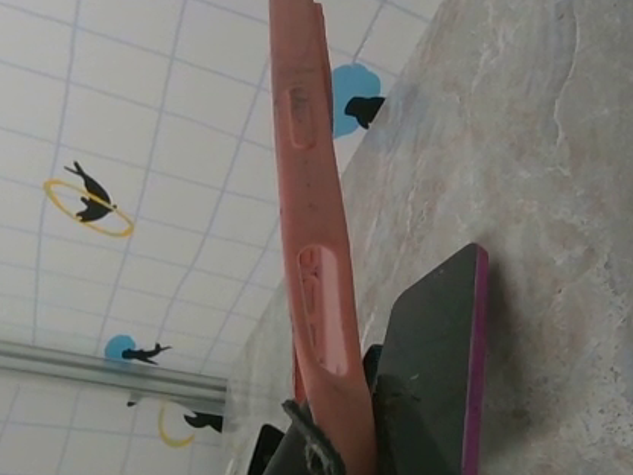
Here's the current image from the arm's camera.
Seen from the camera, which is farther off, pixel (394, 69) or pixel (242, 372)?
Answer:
I think pixel (242, 372).
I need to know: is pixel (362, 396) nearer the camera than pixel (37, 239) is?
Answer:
yes
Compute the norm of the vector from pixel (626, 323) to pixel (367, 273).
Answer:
~27.1 cm
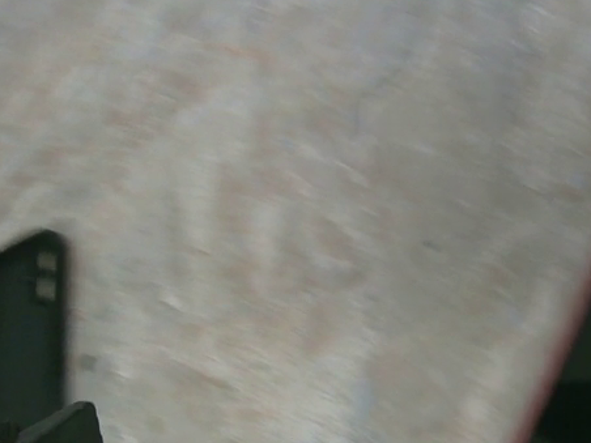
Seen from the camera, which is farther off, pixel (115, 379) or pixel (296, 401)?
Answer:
I think pixel (115, 379).
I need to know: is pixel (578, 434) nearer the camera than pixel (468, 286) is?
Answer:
yes
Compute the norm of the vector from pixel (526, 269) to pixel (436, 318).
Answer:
~3.9 cm
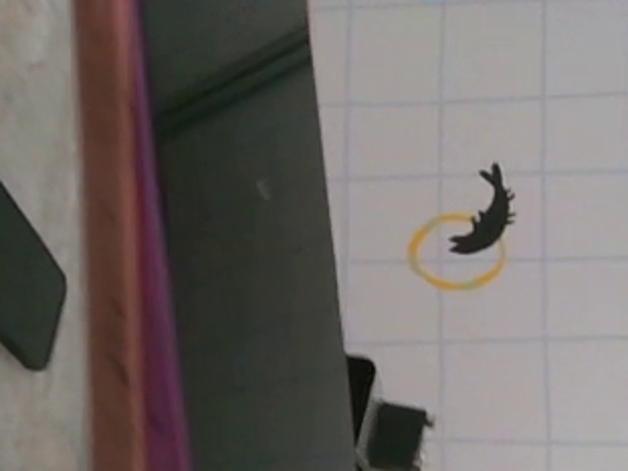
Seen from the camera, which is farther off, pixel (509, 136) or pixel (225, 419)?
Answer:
I think pixel (509, 136).
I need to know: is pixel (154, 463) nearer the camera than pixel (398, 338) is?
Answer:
yes
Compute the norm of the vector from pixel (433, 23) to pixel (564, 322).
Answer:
~28.8 cm
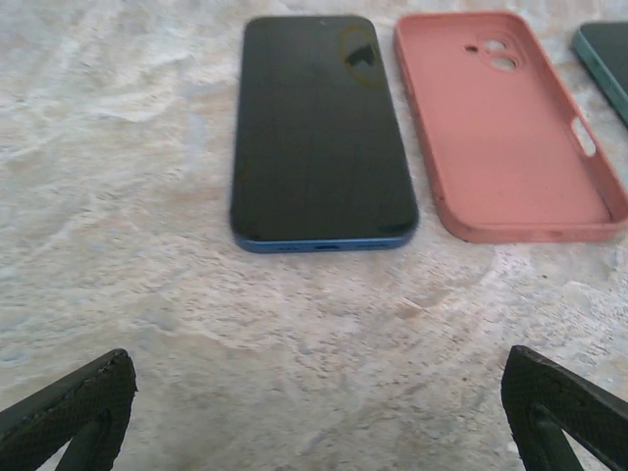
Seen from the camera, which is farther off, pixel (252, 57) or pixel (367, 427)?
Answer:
I think pixel (252, 57).
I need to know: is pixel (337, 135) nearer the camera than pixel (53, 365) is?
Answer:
no
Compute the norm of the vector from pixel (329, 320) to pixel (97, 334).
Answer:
~7.5 cm
